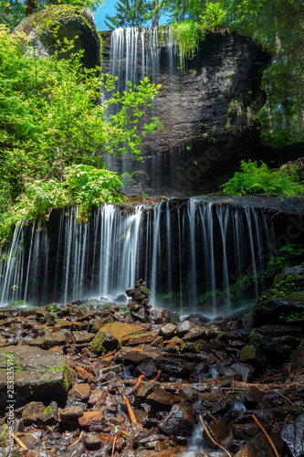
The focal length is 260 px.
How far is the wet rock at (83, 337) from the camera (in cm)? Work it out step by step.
Endpoints: (72, 336), (94, 336)
True size ≈ 34.7 cm
Size in pixels = 94 - 72 = 22 px
Distance = focal length * true size / size in pixels = 260 * 34.7 / 22 = 410.1 cm
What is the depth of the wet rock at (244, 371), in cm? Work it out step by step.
Endpoints: (234, 362), (248, 380)
True size ≈ 25.2 cm
Size in pixels = sqrt((248 - 234)^2 + (380 - 362)^2) = 23 px
Distance = focal length * true size / size in pixels = 260 * 25.2 / 23 = 284.9 cm
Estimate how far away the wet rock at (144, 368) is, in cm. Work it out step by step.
Endpoints: (134, 369), (157, 369)
True size ≈ 26.3 cm
Size in pixels = 157 - 134 = 23 px
Distance = focal length * true size / size in pixels = 260 * 26.3 / 23 = 297.3 cm
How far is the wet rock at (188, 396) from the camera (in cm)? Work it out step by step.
Endpoints: (177, 395), (198, 395)
True size ≈ 19.9 cm
Size in pixels = 198 - 177 = 21 px
Distance = focal length * true size / size in pixels = 260 * 19.9 / 21 = 246.4 cm
